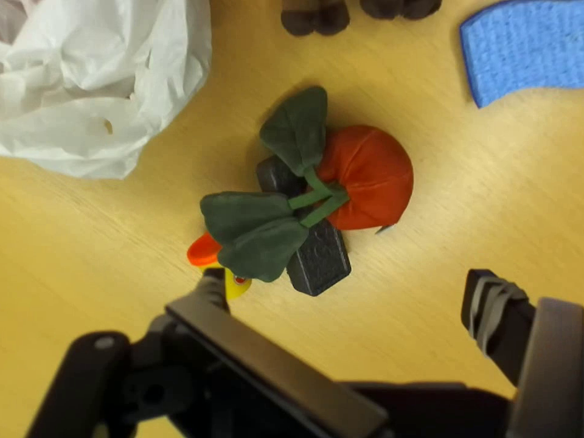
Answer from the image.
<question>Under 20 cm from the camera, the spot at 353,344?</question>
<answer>No</answer>
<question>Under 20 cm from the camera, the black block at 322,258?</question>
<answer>No</answer>
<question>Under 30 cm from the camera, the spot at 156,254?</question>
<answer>No</answer>
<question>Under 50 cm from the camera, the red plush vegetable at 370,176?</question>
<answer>Yes</answer>
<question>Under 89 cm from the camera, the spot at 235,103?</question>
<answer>Yes</answer>
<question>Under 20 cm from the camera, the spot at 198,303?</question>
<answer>Yes</answer>
